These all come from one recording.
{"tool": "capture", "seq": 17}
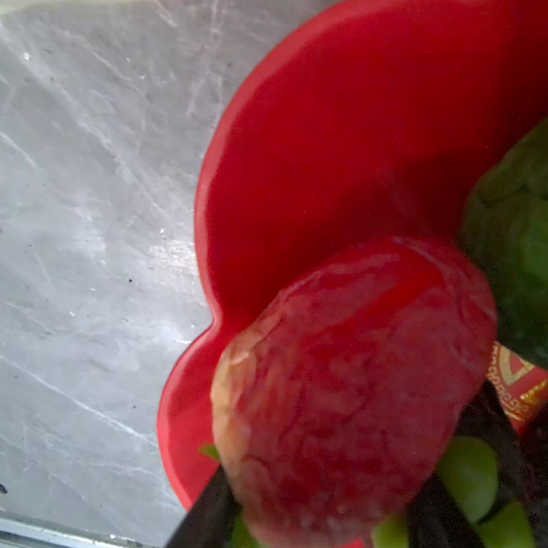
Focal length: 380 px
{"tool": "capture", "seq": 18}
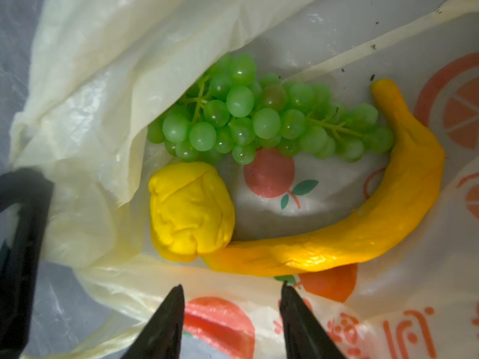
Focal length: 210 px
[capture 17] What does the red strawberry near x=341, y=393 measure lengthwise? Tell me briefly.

Best guess, 2.5 inches.

